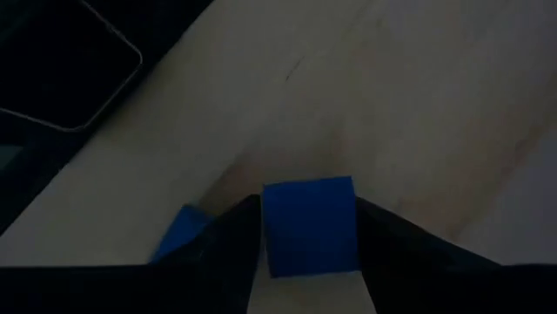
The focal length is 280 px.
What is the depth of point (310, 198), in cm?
9.6
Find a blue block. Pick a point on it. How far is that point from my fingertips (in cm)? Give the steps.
Where the fingertips would meet: pixel (309, 207), depth ≈ 10.9 cm
Blue block: pixel (308, 208), depth ≈ 9.6 cm
Ahead = object depth - fingertip depth = 9.6 - 10.9 = -1.3 cm
Right of the fingertips ≈ -0.2 cm
Down from the fingertips ≈ -0.2 cm
Distance = sqrt(ahead^2 + right^2 + down^2) = sqrt((-1.3)^2 + (-0.2)^2 + (-0.2)^2) = 1.3 cm
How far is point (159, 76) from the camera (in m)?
0.137
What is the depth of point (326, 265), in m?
0.093
